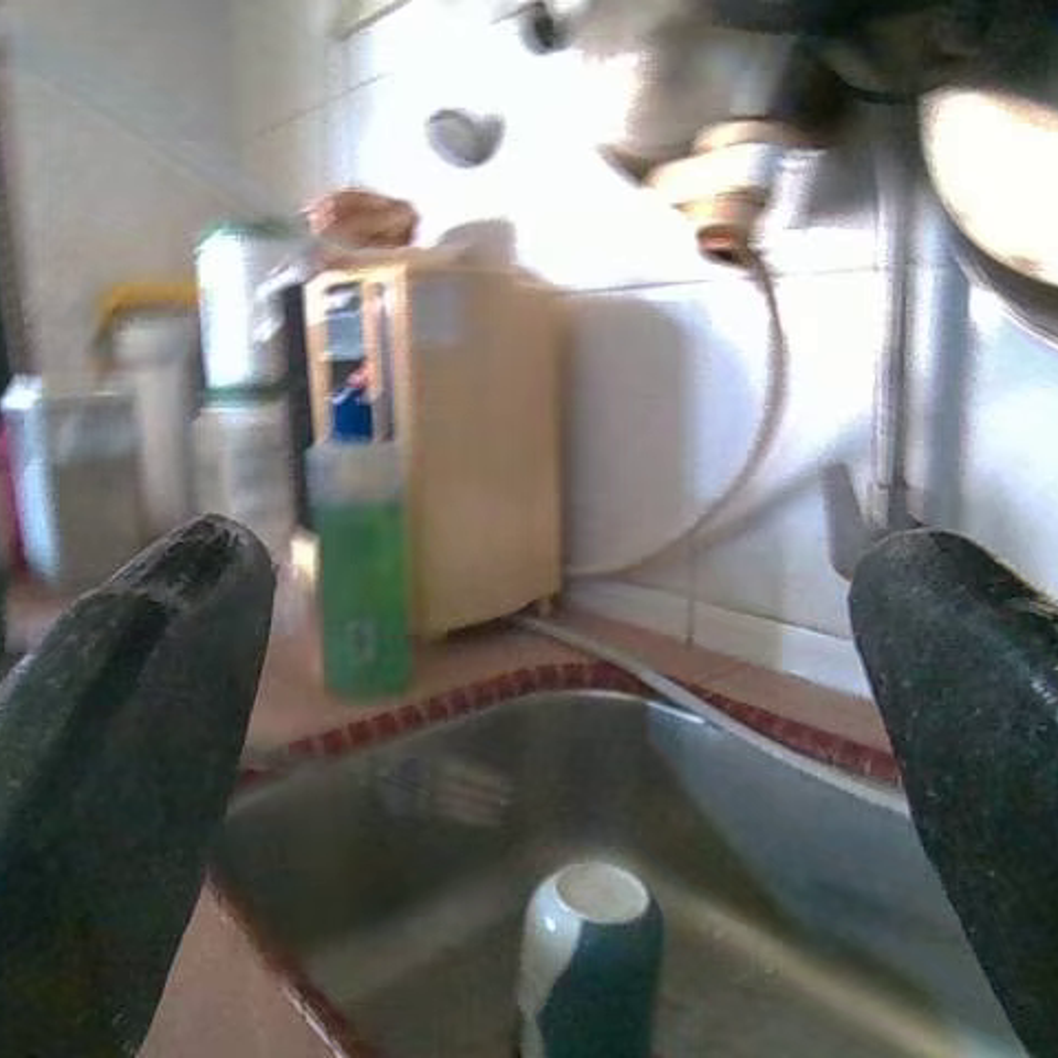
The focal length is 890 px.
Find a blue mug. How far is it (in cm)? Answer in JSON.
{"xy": [591, 948], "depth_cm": 45.9}
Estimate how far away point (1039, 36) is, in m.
0.390
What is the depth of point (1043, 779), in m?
0.066
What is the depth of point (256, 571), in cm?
9.4
